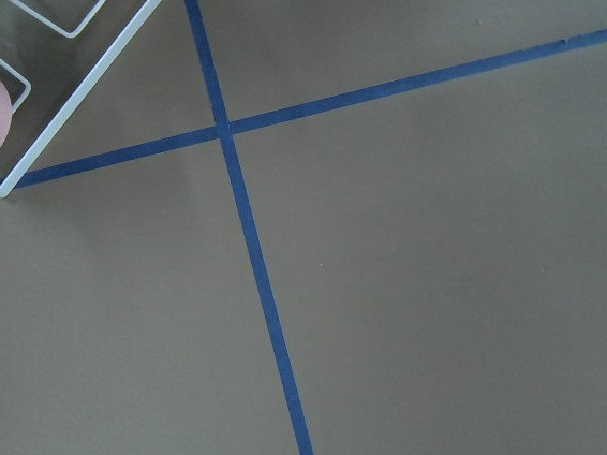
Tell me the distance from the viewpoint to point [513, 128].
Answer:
about 14.9 in
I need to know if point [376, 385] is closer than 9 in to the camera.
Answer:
nope
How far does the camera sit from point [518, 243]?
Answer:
about 14.8 in
